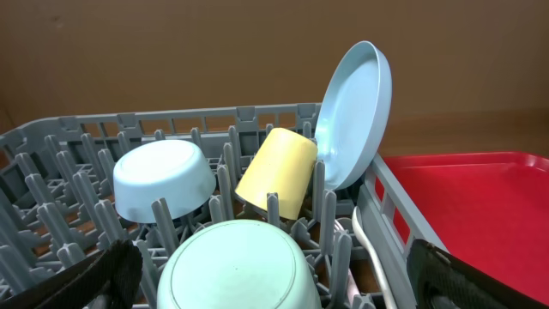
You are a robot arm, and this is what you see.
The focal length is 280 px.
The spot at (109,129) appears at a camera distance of 17.6 inches.
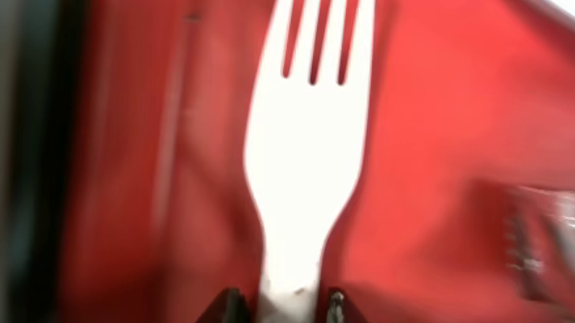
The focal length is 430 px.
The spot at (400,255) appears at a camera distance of 3.8 inches.
